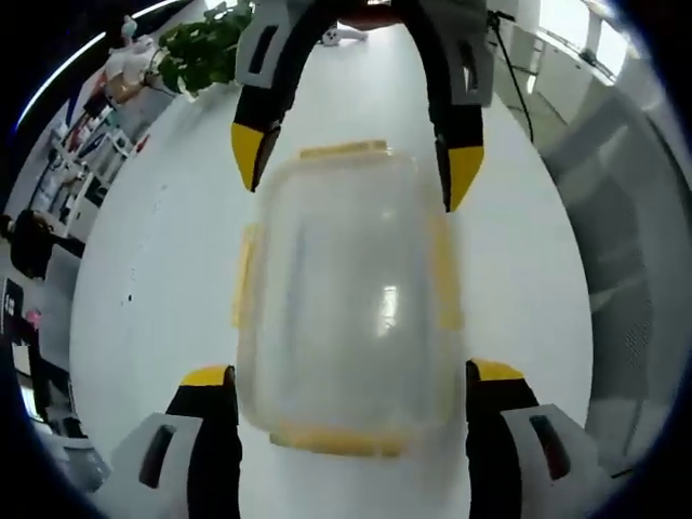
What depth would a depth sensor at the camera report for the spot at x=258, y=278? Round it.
Around 20 cm.
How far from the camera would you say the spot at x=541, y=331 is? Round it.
Around 14 cm.
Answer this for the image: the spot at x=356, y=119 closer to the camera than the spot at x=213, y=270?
No.
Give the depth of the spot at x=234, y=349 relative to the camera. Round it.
Around 18 cm.
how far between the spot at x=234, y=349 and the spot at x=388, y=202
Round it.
Around 20 cm.
